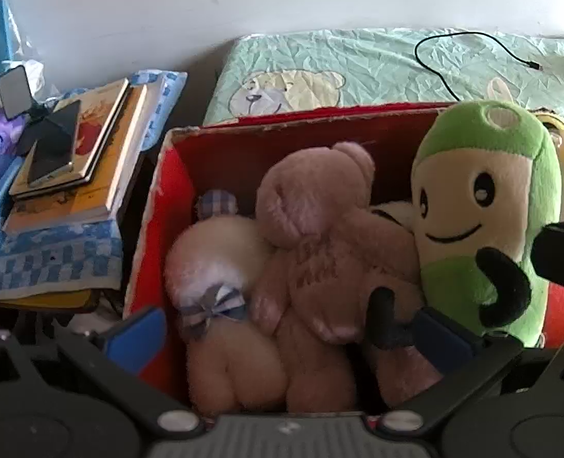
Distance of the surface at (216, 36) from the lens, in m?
I'd estimate 0.601 metres.
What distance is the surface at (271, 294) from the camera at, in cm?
Close to 20.2 centimetres.
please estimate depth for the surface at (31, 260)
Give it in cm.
Maybe 38.8 centimetres.
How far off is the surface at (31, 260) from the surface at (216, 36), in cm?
My estimate is 46.9 centimetres.
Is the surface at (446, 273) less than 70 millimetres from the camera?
No
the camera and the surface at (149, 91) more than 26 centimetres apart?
Yes
